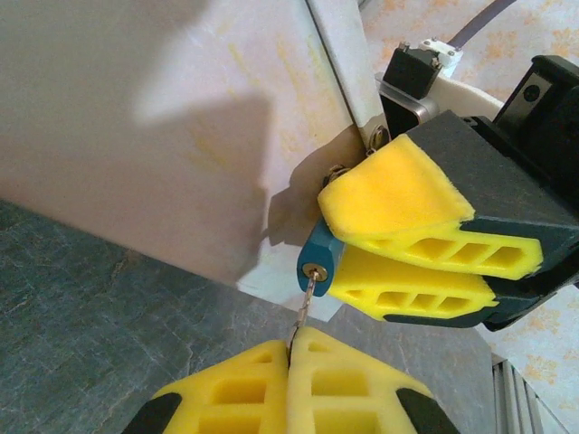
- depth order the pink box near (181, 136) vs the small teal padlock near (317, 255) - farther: The small teal padlock
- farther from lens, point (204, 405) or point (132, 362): Point (132, 362)
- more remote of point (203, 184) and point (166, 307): Point (166, 307)
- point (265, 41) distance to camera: 8.0 centimetres
